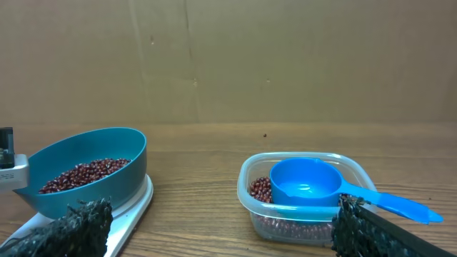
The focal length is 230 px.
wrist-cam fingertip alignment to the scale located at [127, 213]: 14.0 cm to the left, then 17.3 cm down
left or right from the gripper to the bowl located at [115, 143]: left
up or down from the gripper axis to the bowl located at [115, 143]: down
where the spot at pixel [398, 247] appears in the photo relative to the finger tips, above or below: below
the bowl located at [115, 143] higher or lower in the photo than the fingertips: higher
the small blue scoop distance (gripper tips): 25.5 cm
